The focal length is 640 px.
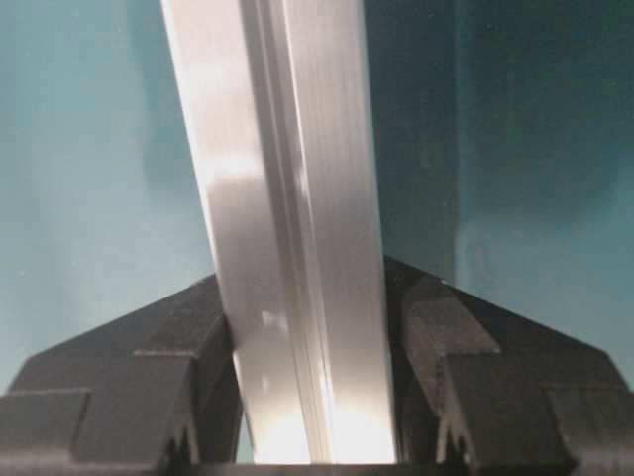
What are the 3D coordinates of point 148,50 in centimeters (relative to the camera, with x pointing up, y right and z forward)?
(4.7, -3.9, 15.4)

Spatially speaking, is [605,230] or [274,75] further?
[605,230]

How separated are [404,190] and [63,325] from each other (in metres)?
0.11

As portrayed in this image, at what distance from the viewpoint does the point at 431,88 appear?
0.512ft

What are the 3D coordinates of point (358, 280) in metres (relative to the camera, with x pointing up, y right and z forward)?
(-0.006, 0.008, 0.117)

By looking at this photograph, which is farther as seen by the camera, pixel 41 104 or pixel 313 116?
pixel 41 104

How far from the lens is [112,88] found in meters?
0.16

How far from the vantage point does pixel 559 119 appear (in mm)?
159

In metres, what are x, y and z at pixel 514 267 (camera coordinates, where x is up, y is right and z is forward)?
(-0.006, 0.056, 0.178)

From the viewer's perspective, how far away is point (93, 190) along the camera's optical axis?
0.17m

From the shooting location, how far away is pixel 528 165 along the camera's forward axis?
0.540 feet

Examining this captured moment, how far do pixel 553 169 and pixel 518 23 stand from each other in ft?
0.13

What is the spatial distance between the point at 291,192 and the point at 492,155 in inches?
2.80

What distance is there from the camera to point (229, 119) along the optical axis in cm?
10.6

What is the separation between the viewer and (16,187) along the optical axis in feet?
0.57

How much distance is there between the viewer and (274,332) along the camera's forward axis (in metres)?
0.12

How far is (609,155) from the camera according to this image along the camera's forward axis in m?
0.16

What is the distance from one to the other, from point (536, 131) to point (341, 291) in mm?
75

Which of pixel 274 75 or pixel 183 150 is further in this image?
pixel 183 150

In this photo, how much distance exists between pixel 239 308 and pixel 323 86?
1.68 inches
